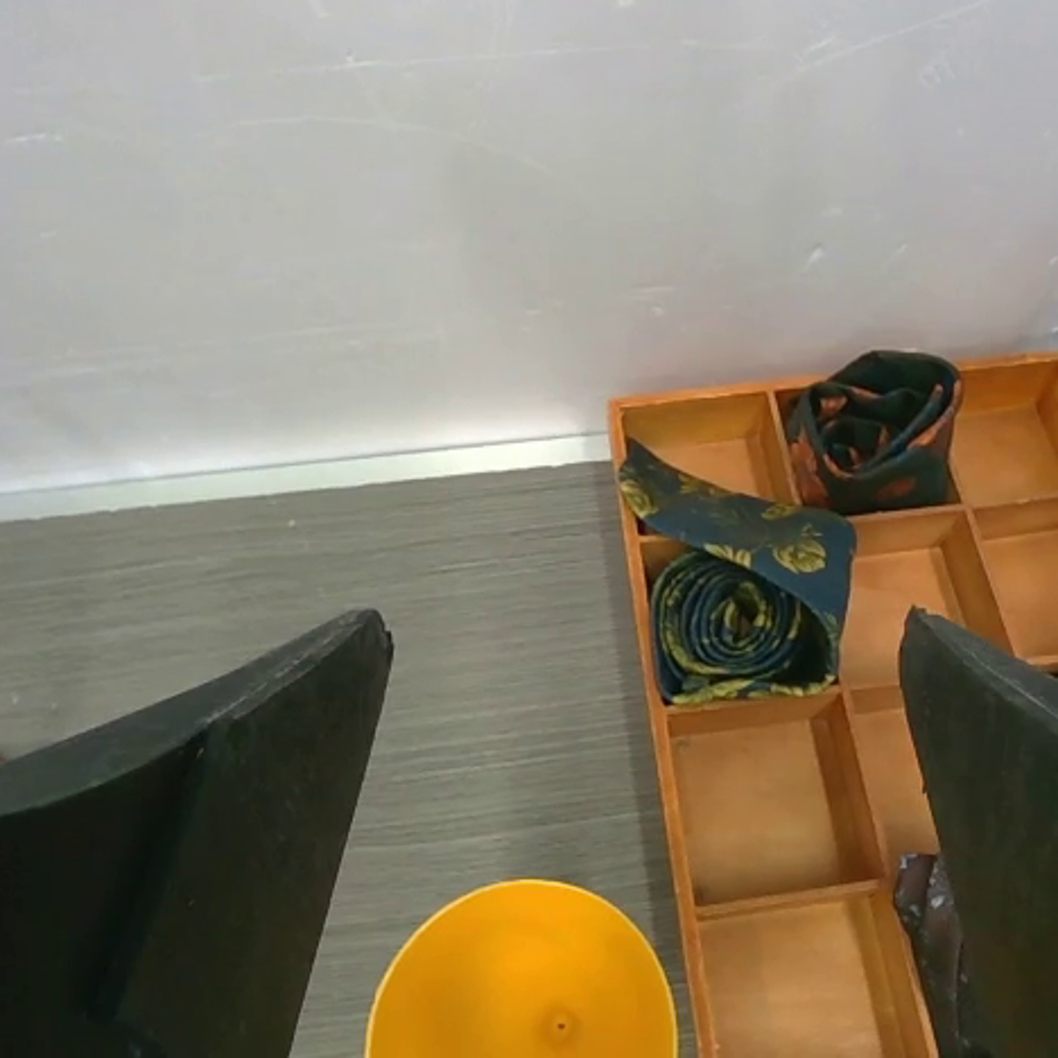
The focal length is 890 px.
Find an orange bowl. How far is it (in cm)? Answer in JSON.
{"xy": [525, 968], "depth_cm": 30.9}
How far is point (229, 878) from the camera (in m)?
0.096
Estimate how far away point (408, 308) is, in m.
0.428
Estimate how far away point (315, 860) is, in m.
0.120
